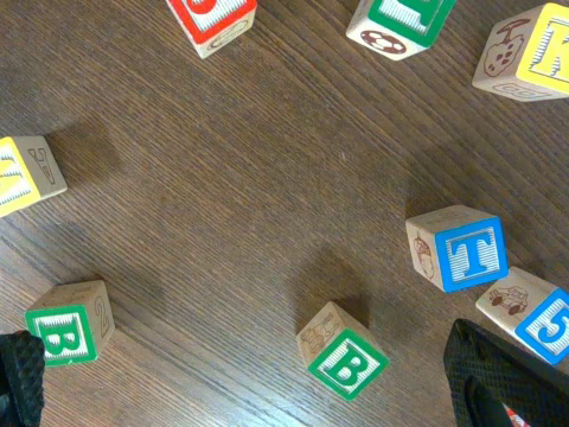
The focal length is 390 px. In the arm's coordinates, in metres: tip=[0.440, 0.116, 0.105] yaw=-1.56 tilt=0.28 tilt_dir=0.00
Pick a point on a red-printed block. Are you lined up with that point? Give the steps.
Red-printed block: at (215, 19)
Spot straight below the gripper: (230, 240)
Gap right in the image ~ -0.007 m
Gap up in the image ~ 0.099 m
Image right, in the arm's axes = (cos(yaw), sin(yaw)) = (cos(-1.56), sin(-1.56)) = (0.011, -1.000)
Image up, in the arm's axes = (-sin(yaw), cos(yaw)) = (1.000, 0.011)
Move = gap right * image right + gap up * image up = -0.007 * (0.011, -1.000) + 0.099 * (1.000, 0.011) = (0.099, 0.008) m
Goal = tip + move = (0.440, 0.116) + (0.099, 0.008) = (0.539, 0.124) m
Distance to move = sqrt(0.099**2 + 0.008**2) = 0.099 m
Lined up (within 0.02 m)? 0.099 >= 0.02, so no
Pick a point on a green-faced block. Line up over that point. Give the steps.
Green-faced block: at (346, 361)
Spot straight below the gripper: (230, 240)
Gap right in the image ~ 0.056 m
Gap up in the image ~ -0.053 m
Image right, in the arm's axes = (cos(yaw), sin(yaw)) = (cos(-1.56), sin(-1.56)) = (0.011, -1.000)
Image up, in the arm's axes = (-sin(yaw), cos(yaw)) = (1.000, 0.011)
Move = gap right * image right + gap up * image up = 0.056 * (0.011, -1.000) + (-0.053) * (1.000, 0.011) = (-0.052, -0.057) m
Goal = tip + move = (0.440, 0.116) + (-0.052, -0.057) = (0.388, 0.059) m
Distance to move = sqrt((-0.052)**2 + (-0.057)**2) = 0.077 m
Lined up to begin with (within 0.02 m)? 0.077 >= 0.02, so no
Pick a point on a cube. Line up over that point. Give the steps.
Cube: at (10, 173)
Spot straight below the gripper: (230, 240)
Gap right in the image ~ -0.097 m
Gap up in the image ~ 0.036 m
Image right, in the arm's axes = (cos(yaw), sin(yaw)) = (cos(-1.56), sin(-1.56)) = (0.011, -1.000)
Image up, in the arm's axes = (-sin(yaw), cos(yaw)) = (1.000, 0.011)
Move = gap right * image right + gap up * image up = -0.097 * (0.011, -1.000) + 0.036 * (1.000, 0.011) = (0.035, 0.097) m
Goal = tip + move = (0.440, 0.116) + (0.035, 0.097) = (0.475, 0.213) m
Distance to move = sqrt(0.035**2 + 0.097**2) = 0.103 m
Lined up to begin with (within 0.02 m)? 0.103 >= 0.02, so no
